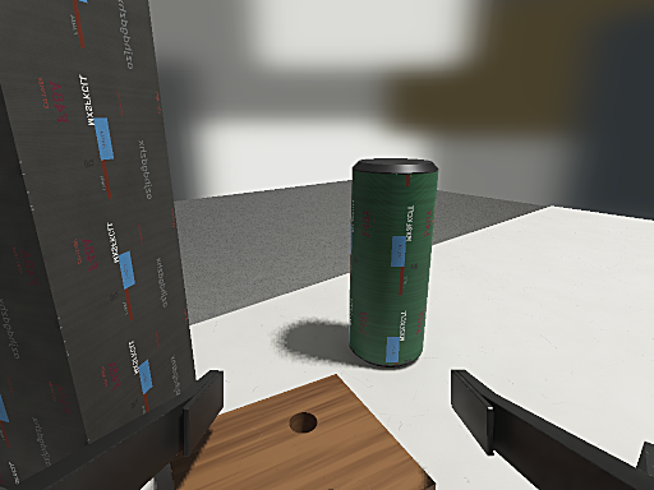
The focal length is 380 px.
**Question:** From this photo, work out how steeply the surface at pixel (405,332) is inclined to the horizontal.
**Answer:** 90 deg

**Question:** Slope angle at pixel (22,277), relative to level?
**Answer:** 90 deg

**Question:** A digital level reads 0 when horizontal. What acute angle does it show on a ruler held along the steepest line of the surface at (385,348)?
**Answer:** 90 deg

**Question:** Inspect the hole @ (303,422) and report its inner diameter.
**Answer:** 0.013 metres

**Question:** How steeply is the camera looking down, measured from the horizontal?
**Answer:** 18 deg

